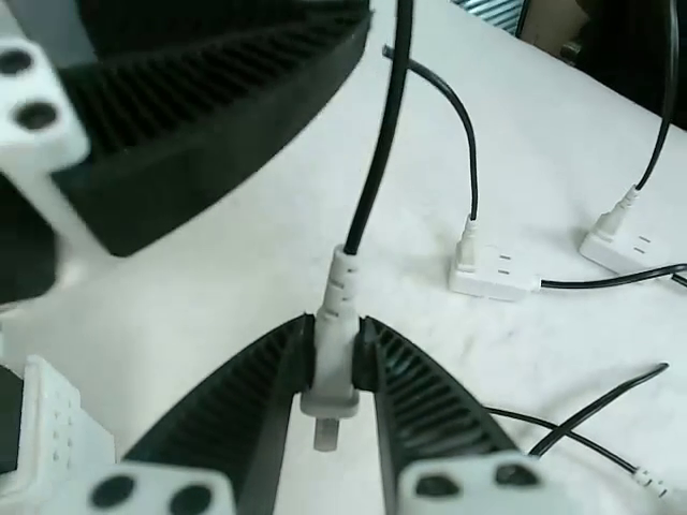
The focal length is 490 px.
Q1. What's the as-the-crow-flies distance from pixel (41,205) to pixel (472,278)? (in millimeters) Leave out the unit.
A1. 274

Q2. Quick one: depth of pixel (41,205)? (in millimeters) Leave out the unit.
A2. 76

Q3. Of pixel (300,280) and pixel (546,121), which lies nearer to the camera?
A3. pixel (300,280)

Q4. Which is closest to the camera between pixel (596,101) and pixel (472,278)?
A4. pixel (472,278)

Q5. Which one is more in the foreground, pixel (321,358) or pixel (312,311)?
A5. pixel (321,358)

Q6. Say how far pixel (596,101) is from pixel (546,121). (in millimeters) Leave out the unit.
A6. 63

